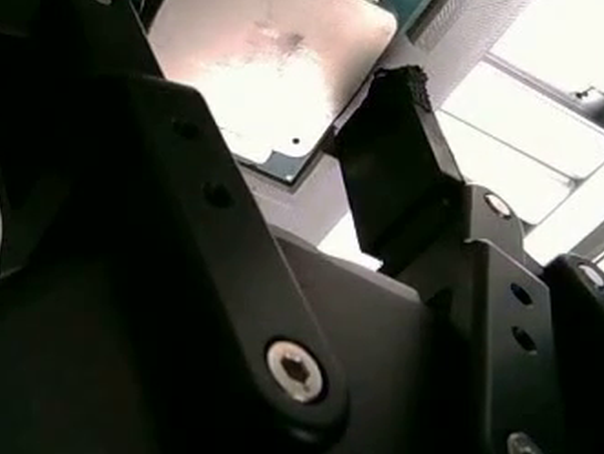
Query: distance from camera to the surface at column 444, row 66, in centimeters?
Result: approx. 15.8 cm
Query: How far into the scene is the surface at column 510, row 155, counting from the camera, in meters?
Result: approx. 0.187 m
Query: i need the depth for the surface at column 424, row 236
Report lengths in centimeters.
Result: approx. 12.9 cm
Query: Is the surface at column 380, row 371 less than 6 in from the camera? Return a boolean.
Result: true
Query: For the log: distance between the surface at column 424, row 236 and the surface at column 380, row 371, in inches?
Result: approx. 1.8 in
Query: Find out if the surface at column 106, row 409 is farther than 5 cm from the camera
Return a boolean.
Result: true
